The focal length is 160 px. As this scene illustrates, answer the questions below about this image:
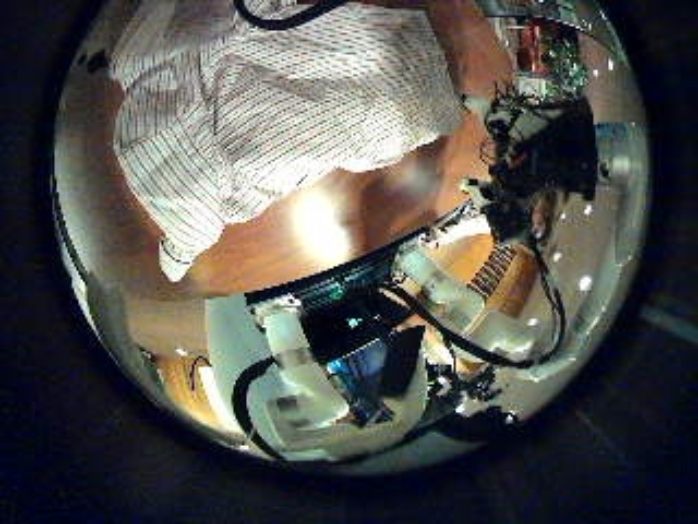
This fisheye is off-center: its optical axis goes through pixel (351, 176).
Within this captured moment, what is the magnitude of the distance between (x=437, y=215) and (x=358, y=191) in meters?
0.31

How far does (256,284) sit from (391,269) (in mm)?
465

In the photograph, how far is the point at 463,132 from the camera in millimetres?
341

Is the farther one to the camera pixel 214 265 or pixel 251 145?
pixel 214 265

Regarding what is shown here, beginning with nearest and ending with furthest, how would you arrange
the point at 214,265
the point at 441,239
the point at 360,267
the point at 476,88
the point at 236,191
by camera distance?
the point at 236,191 → the point at 214,265 → the point at 476,88 → the point at 360,267 → the point at 441,239

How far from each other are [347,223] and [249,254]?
15.5 centimetres

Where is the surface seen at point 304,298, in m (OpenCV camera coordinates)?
(-0.125, 0.322, 0.367)

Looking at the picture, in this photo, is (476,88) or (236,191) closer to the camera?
(236,191)

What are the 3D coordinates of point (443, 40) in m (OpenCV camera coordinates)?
(0.164, -0.241, 0.211)

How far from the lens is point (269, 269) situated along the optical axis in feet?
0.72

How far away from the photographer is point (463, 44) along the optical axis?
237 millimetres

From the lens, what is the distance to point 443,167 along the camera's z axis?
0.34 meters

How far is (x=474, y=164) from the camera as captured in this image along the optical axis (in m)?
0.45

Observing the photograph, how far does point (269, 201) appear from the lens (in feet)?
0.44

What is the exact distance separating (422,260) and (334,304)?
32.3 cm

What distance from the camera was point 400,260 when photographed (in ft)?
1.69

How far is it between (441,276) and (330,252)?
15.32 inches

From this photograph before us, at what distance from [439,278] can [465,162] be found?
0.35 metres

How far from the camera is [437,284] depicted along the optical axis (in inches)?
15.84

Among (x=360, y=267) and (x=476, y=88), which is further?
(x=360, y=267)

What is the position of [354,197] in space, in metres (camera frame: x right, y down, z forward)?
(0.004, 0.031, 0.246)

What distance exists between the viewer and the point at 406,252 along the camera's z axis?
0.51 m

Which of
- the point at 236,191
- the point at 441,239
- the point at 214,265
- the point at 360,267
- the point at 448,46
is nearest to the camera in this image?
the point at 236,191
